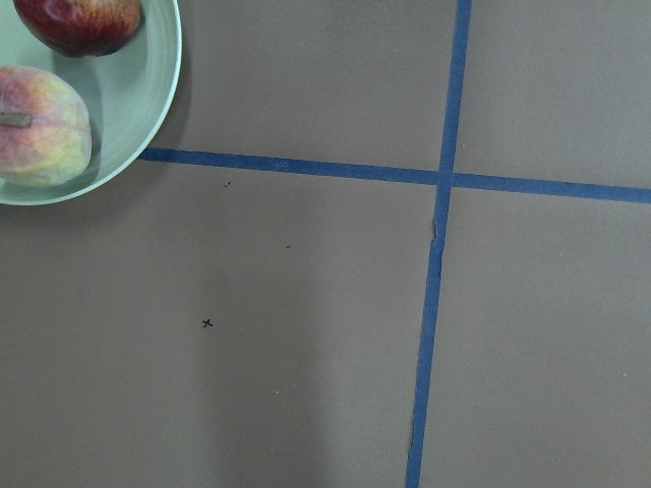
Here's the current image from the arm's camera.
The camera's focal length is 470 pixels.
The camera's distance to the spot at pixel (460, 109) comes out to 14 inches.
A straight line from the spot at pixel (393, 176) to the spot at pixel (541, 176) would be 5 inches long.
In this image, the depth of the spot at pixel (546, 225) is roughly 14 inches.
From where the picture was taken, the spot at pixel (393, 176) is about 15 inches away.
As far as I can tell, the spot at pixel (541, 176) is 14 inches from the camera.
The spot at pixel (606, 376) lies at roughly 15 inches from the camera.
